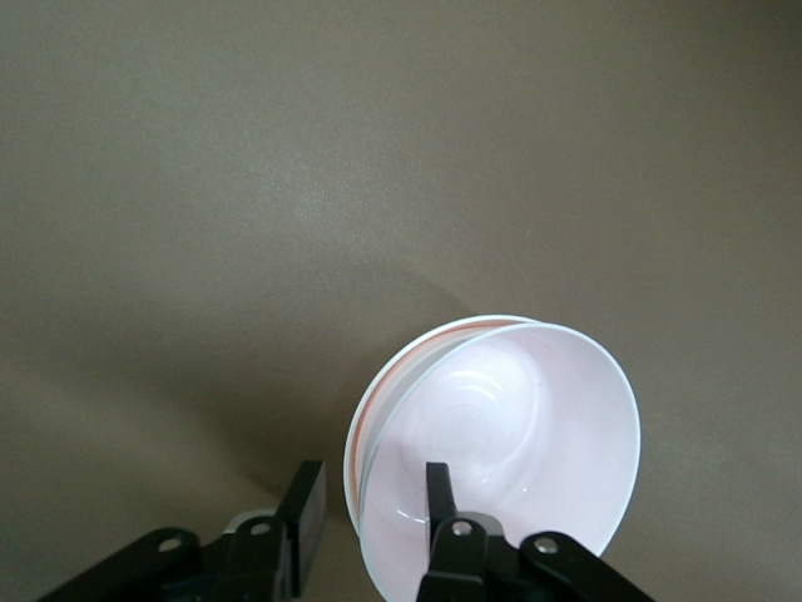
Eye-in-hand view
**Question:** In this image, how far are the gripper's fingertips from the pink bowl at (501,439)? Roughly is fine. Answer in a sentence.
**Answer:** It's 3 inches.

